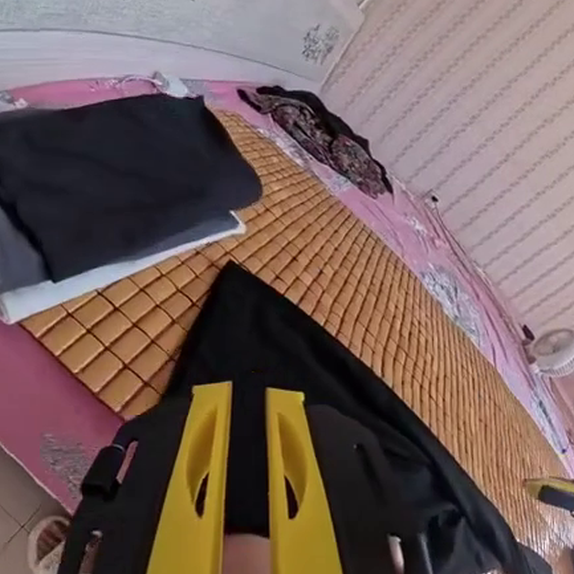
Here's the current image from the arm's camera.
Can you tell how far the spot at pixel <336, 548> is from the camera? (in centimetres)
~6.1 centimetres
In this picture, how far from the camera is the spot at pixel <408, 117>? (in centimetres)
~183.0 centimetres
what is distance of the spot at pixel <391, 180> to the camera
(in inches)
~67.4 inches
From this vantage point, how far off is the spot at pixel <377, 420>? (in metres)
~0.470 metres
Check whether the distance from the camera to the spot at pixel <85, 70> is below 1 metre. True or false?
true
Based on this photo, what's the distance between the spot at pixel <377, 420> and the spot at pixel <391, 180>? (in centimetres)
~146.0 centimetres
